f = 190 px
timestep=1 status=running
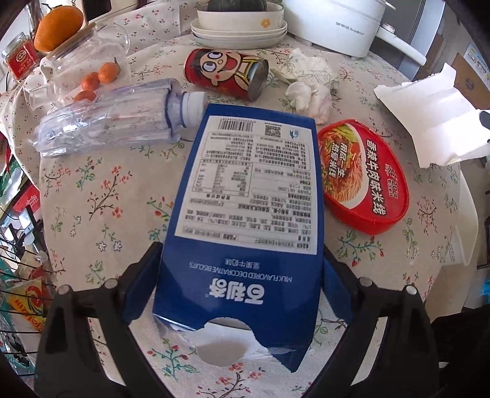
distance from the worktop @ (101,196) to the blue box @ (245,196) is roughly 140 mm
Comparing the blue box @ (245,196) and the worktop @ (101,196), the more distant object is the worktop.
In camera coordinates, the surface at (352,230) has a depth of 135 mm.
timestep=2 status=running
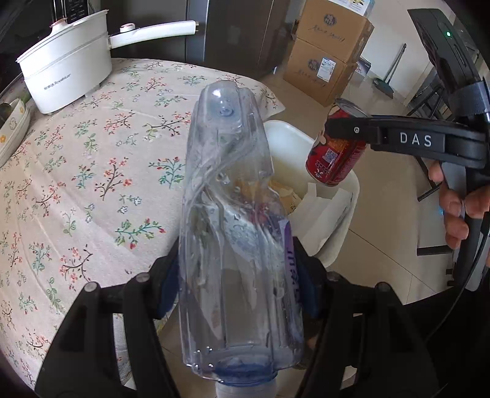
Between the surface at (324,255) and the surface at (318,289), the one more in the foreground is the surface at (318,289).
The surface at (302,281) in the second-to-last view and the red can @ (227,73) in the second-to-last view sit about 187 mm from each other.
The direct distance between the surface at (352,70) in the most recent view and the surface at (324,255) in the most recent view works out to 1100 mm.
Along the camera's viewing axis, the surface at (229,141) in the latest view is 127 mm out.
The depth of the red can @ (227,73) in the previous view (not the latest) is 161 mm.
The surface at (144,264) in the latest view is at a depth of 153 mm.
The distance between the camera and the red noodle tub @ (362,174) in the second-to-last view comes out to 143 mm.
